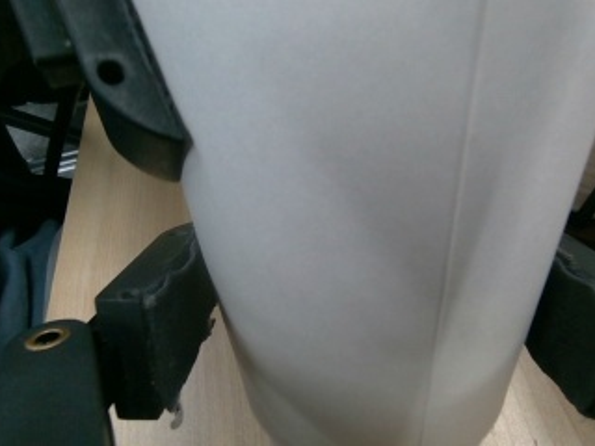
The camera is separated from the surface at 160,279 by seven centimetres.
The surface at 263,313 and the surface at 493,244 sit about four centimetres from each other.
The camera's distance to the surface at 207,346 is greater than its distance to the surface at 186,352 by twelve centimetres.
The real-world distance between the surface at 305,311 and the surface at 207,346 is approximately sixteen centimetres.
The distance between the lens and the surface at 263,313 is seven centimetres.
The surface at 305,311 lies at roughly six centimetres from the camera.
